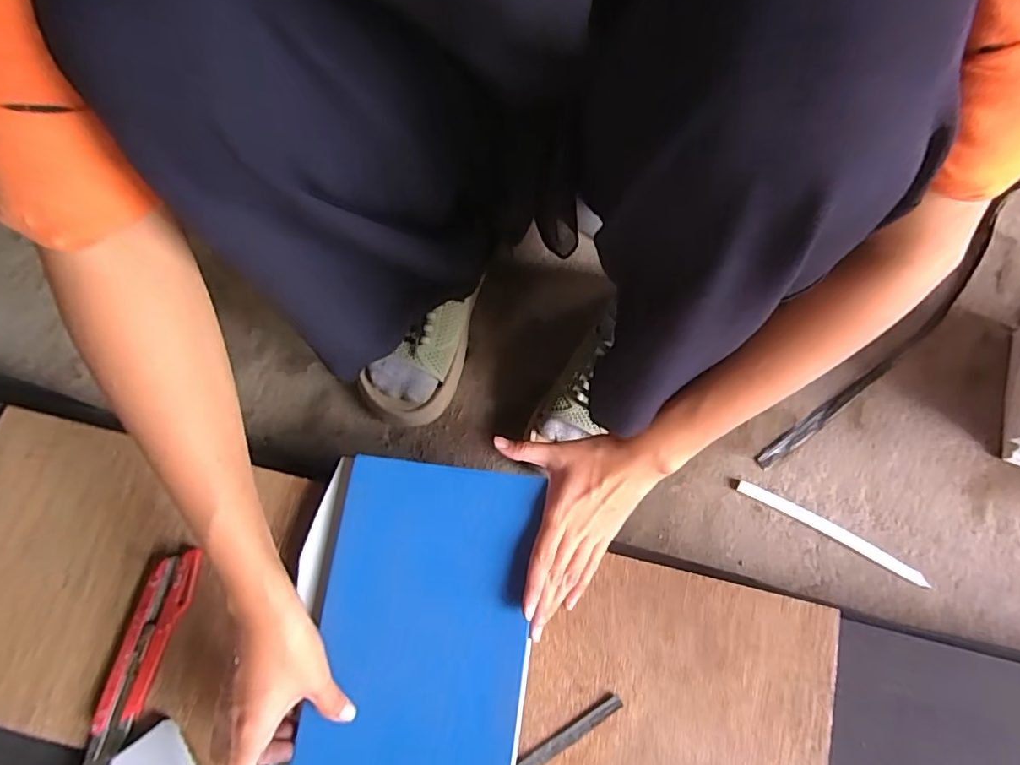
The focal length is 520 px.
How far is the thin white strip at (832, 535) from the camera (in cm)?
51.2
